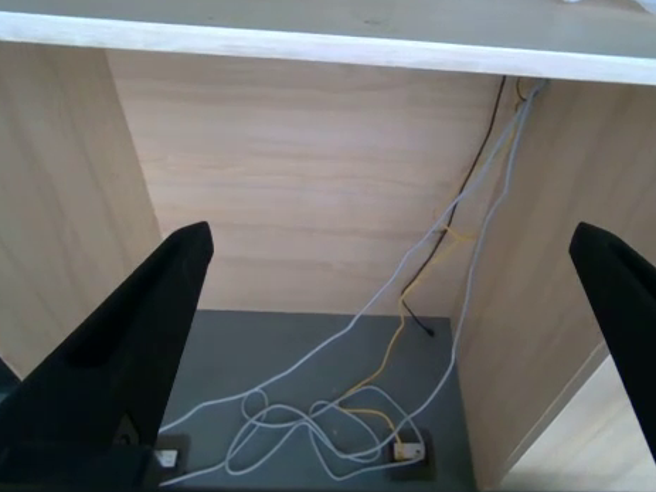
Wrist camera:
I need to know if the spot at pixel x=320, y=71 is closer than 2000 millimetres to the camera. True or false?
True.
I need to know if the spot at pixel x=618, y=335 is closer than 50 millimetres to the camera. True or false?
False.
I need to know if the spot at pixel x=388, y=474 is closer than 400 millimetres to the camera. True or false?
False.
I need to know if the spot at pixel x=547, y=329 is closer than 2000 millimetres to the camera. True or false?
True.
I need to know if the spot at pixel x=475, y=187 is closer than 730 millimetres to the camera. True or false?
False.
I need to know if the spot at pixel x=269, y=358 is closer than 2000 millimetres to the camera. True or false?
True.
